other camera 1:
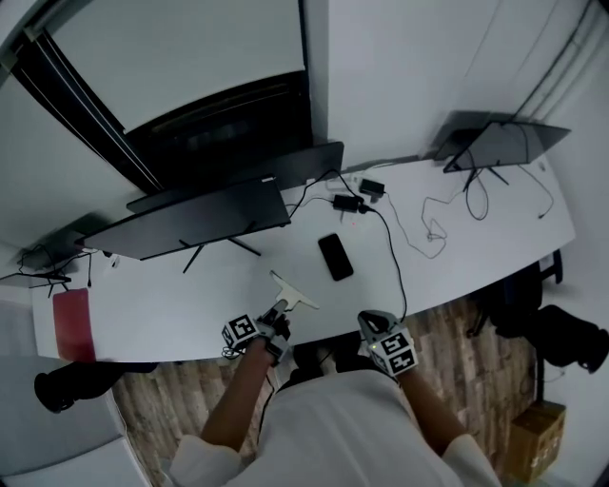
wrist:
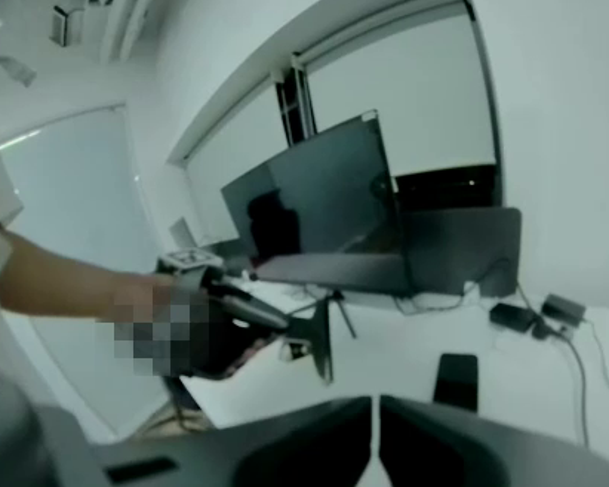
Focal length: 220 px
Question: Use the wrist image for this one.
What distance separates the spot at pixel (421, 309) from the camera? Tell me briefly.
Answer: About 19.8 inches from the camera.

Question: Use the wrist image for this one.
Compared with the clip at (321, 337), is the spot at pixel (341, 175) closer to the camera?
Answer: no

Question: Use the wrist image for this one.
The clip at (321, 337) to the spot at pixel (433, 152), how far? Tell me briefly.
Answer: Looks like 28.6 inches.

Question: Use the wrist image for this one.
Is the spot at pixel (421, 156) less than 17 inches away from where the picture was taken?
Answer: no

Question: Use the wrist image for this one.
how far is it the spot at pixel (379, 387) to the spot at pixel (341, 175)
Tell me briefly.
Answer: roughly 16.0 inches

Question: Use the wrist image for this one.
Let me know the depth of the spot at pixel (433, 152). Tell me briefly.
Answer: Somewhere near 26.2 inches.

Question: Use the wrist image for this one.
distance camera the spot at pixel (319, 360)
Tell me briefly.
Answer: Roughly 8.9 inches from the viewpoint.

